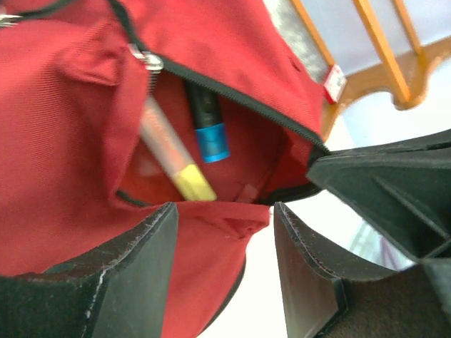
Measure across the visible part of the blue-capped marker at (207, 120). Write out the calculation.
Real span ≈ 2.5 cm
Edge pixels: (194, 123), (221, 117)
Apparent span = sqrt((221 - 194)^2 + (123 - 117)^2) = 28 px
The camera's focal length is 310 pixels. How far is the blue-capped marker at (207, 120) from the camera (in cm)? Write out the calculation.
Depth = focal length * real span / apparent span = 310 * 2.5 / 28 = 27.7 cm
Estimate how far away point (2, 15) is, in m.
0.16
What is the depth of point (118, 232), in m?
0.22
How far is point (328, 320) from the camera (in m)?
0.06
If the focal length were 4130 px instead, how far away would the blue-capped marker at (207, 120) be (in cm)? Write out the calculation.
Depth = focal length * real span / apparent span = 4130 * 2.5 / 28 = 368.8 cm
